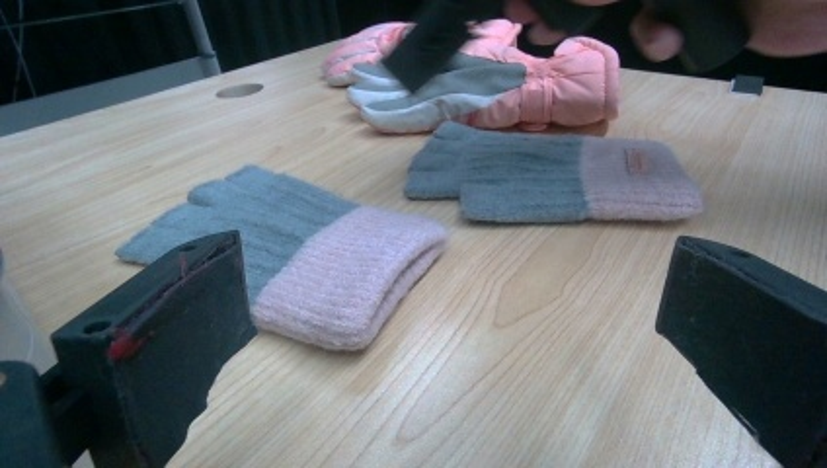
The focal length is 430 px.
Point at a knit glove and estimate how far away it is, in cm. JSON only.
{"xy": [521, 178], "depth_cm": 23.6}
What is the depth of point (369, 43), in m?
0.43
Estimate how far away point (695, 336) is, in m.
0.08
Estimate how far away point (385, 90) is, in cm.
33.9
